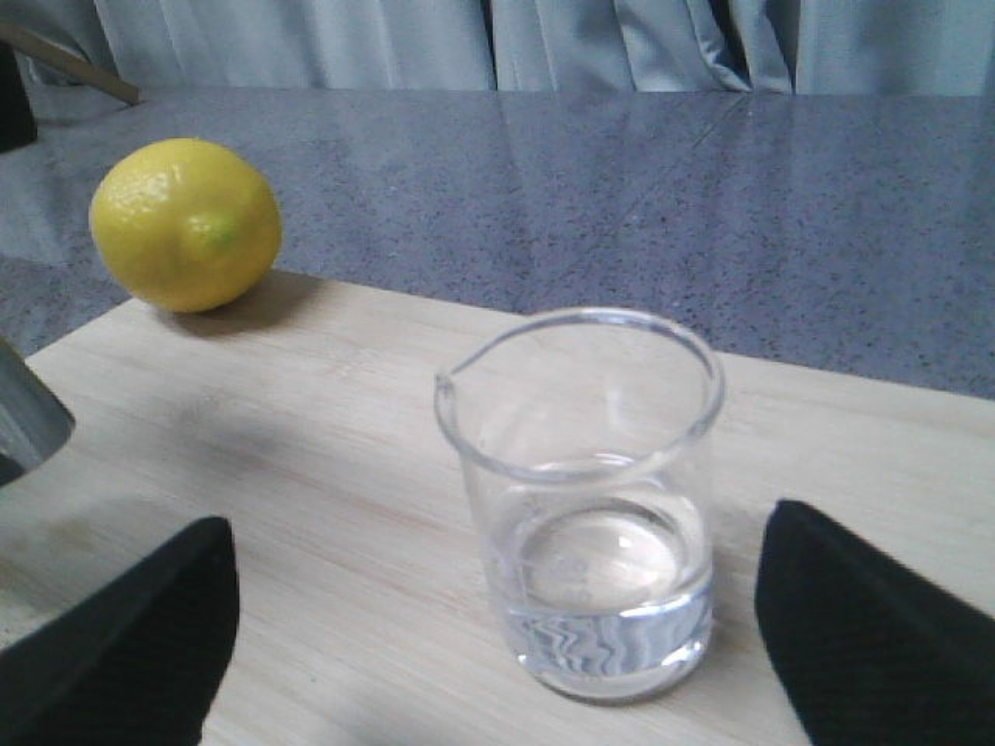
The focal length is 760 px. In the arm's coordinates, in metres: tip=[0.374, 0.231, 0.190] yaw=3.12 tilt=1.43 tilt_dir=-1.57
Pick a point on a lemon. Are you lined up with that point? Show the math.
Lemon: pixel (184, 216)
Where the gripper would land, going straight down: (542, 734)
Error right in the picture ≈ -0.105 m
Error up in the picture ≈ 0.165 m
Picture right, in the arm's axes = (cos(yaw), sin(yaw)) = (cos(3.12), sin(3.12)) = (-1.000, 0.022)
Picture up, in the arm's axes = (-sin(yaw), cos(yaw)) = (-0.022, -1.000)
Move = error right × picture right + error up × picture up = -0.105 × (-1.000, 0.022) + 0.165 × (-0.022, -1.000) = (0.101, -0.167) m
New position = tip + move = (0.374, 0.231) + (0.101, -0.167) = (0.475, 0.064) m
Length of the move = √(0.101² + (-0.167)²) = 0.195 m
Lined up (within 0.02 m)? 0.195 ≥ 0.02, so no
